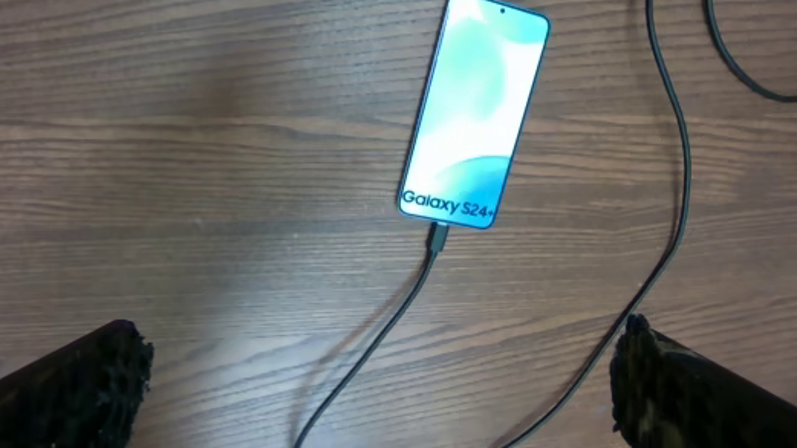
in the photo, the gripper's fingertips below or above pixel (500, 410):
above
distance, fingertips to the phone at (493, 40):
28.5 cm
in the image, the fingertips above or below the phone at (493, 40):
below
